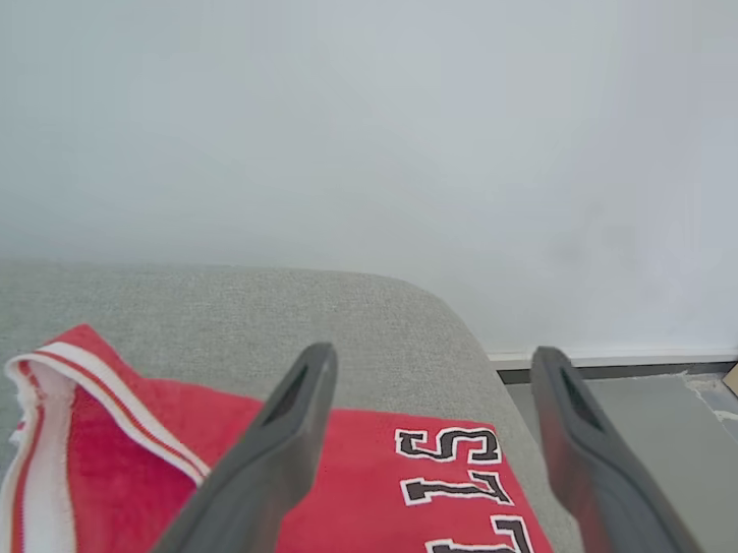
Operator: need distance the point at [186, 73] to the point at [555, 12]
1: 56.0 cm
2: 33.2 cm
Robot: 2: 33.2 cm
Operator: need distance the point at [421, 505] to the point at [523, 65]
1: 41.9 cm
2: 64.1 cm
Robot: 1: 41.9 cm
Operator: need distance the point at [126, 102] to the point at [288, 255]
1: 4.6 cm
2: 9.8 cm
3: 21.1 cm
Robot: 3: 21.1 cm
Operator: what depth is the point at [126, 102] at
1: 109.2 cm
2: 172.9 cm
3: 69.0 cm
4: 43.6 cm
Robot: 4: 43.6 cm
